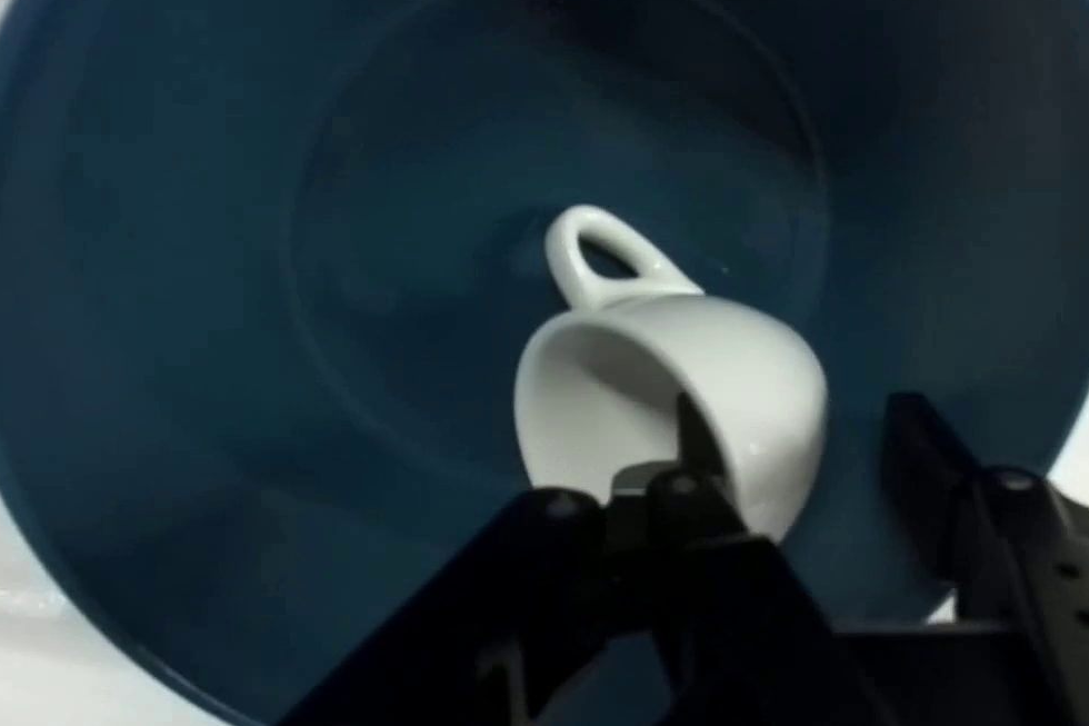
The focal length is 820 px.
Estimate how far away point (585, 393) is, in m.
0.181
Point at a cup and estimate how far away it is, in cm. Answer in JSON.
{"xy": [758, 373], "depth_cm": 15.8}
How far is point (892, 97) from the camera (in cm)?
16.1
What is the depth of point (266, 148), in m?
0.144
